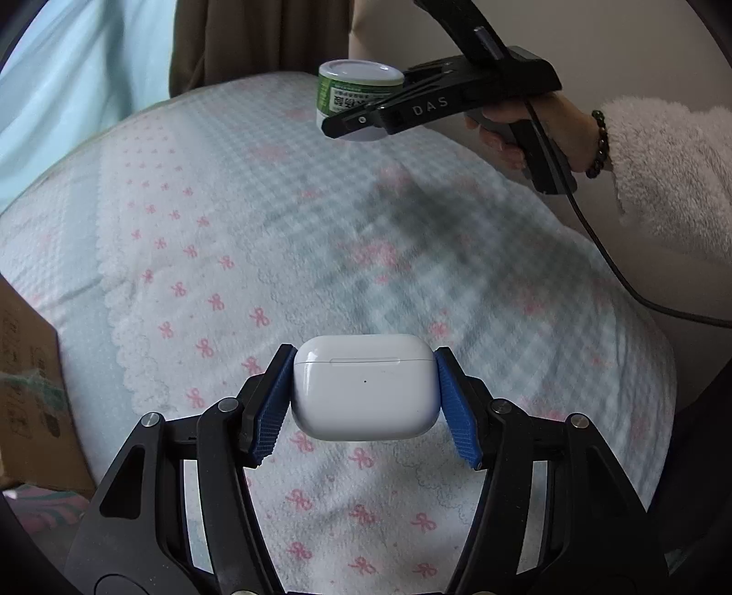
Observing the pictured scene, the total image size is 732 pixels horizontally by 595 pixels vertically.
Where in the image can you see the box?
[27,393]

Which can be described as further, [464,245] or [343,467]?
[464,245]

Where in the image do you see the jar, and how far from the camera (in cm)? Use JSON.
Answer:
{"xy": [351, 98], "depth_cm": 17.1}

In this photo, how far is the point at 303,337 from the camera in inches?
7.26

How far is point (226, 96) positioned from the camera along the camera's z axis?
39.4cm

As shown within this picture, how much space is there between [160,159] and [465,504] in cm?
47.8

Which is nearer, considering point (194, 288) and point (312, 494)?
point (312, 494)

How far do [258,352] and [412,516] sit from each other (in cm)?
14.5

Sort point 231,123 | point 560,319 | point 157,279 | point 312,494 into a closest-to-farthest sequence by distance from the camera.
point 312,494 < point 157,279 < point 560,319 < point 231,123

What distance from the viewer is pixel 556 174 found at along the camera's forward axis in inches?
6.77

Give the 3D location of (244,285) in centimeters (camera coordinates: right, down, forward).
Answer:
(-9.2, 0.4, 20.0)

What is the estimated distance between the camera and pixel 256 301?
0.638 ft

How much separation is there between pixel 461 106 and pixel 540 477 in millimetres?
244

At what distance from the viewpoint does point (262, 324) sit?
186 mm

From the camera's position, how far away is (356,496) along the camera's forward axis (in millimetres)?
128

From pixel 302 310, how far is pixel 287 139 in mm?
242

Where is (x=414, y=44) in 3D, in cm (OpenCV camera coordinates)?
(10.7, -53.2, 46.2)

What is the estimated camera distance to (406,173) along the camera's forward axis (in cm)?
29.9

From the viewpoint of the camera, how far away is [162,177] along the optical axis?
0.843 feet
